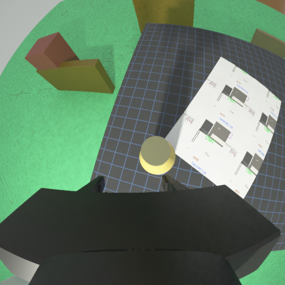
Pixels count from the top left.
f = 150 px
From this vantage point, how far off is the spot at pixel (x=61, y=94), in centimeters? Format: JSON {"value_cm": 154.0}
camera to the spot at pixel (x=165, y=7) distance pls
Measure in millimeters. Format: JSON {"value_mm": 1116}
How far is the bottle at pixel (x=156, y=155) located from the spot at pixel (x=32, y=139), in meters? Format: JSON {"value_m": 1.926}
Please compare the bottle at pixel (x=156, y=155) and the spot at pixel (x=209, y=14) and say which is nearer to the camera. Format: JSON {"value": "bottle at pixel (x=156, y=155)"}
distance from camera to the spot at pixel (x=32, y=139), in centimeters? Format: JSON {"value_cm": 146.6}
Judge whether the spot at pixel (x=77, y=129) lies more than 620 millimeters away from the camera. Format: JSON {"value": true}
